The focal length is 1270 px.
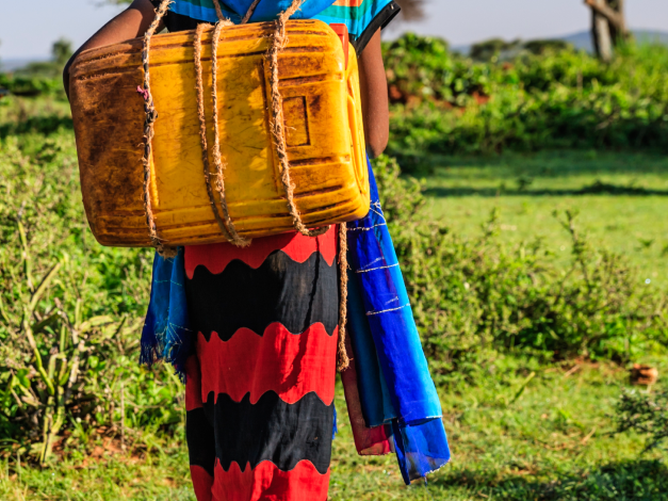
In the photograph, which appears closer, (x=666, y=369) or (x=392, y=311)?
(x=392, y=311)

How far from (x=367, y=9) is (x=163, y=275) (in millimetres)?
664

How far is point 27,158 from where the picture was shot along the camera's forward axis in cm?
518

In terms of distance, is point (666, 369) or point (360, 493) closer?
point (360, 493)

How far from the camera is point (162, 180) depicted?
85.9 inches

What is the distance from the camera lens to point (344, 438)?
15.4ft

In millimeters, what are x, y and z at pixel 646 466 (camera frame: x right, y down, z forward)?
(1034, 714, 4307)

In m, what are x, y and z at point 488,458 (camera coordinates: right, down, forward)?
(0.53, 0.72, 4.45)

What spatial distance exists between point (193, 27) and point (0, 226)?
2.38 m

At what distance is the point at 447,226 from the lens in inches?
242

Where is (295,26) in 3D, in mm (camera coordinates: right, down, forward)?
(-65, -377, 2113)

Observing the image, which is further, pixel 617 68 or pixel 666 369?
pixel 617 68

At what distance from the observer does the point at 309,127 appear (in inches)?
83.3

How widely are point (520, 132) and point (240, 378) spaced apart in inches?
486

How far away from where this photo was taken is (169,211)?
7.20ft

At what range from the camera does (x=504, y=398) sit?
515 cm

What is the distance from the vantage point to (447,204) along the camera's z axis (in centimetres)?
1036

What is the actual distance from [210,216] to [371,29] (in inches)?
20.3

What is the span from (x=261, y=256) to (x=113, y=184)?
325 mm

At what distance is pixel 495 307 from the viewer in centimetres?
577

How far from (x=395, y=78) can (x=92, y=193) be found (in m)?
13.8

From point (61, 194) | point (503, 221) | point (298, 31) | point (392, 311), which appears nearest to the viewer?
point (298, 31)

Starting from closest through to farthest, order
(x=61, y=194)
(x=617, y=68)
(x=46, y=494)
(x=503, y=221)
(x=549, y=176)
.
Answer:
(x=46, y=494) → (x=61, y=194) → (x=503, y=221) → (x=549, y=176) → (x=617, y=68)
